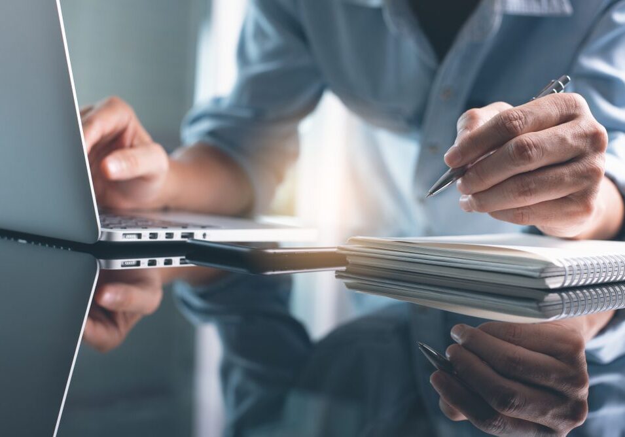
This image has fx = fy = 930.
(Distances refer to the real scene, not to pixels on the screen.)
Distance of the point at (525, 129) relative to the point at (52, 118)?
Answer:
It comes to 31.9 centimeters.
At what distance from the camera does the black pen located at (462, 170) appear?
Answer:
Somewhere near 63.3 centimeters.
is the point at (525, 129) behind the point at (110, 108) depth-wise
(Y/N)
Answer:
N.
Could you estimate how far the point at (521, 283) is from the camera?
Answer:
Depth: 56.1 centimeters.
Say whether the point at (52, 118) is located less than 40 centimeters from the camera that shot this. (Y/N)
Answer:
N.
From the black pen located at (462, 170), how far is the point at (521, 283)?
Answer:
The distance is about 10.4 centimeters.
